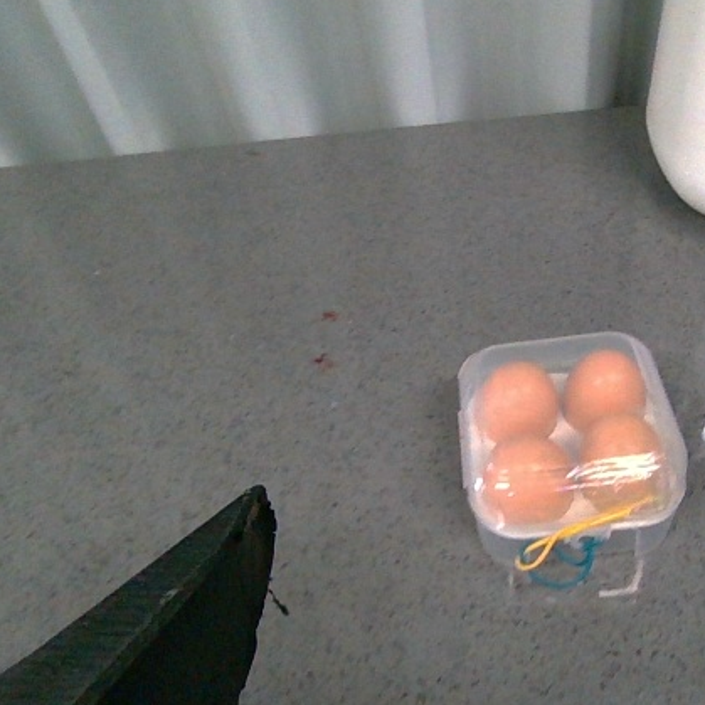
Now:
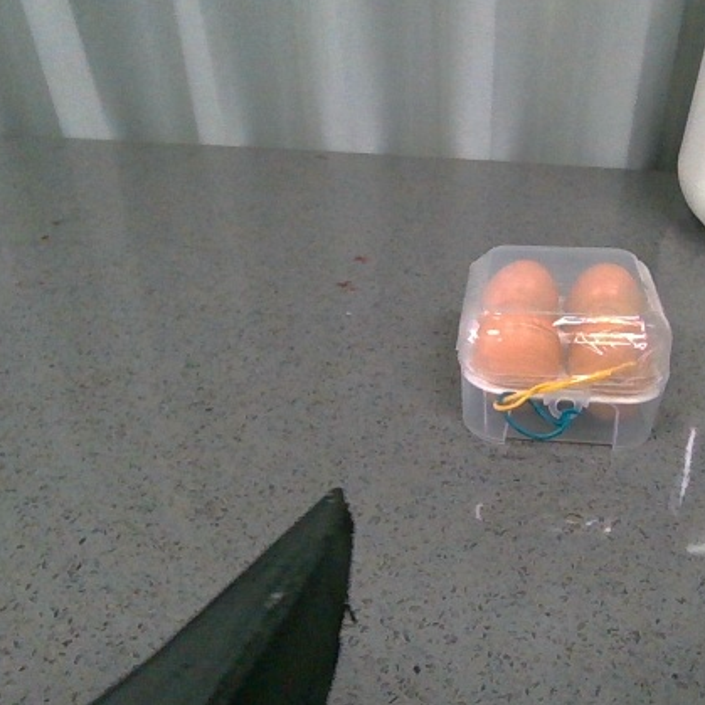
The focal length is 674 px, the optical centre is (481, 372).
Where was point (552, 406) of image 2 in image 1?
[574, 542]
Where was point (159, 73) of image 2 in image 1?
[46, 84]
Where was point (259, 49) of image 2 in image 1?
[155, 41]
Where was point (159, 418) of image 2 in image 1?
hidden
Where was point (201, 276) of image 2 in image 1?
[166, 375]
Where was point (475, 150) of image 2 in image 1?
[419, 114]
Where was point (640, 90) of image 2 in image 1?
[591, 22]
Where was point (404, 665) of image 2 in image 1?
out of view
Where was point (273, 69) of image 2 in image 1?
[176, 61]
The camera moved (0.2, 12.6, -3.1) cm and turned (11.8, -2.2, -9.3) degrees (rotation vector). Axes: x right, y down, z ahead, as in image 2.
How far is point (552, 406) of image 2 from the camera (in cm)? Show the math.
In image 1: (574, 542)
Lens distortion: small
Corrected for the turn = (574, 542) rotated by (-11.8, 2.2, 9.3) degrees = (566, 718)
Parallax in y = 718 − 406 = 312 px
Pixels from centre = 718 − 372 = 346 px
Depth = (focal length × move down − pixels from centre × move ahead) / parallax = (674 × 12.6 − 346 × (-3.1)) / 312 = (8492.4 − (-1072.6)) / 312 = 9565 / 312 = 30.7 cm
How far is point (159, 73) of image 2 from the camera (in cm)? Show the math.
In image 1: (46, 84)
Lens distortion: small
Corrected for the turn = (46, 84) rotated by (-11.8, 2.2, 9.3) degrees = (147, 184)
Parallax in y = 184 − 73 = 111 px
Pixels from centre = 184 − 372 = -188 px
Depth = (focal length × move down − pixels from centre × move ahead) / parallax = (674 × 12.6 − (-188) × (-3.1)) / 111 = (8492.4 − 582.8) / 111 = 7909.6 / 111 = 71.3 cm
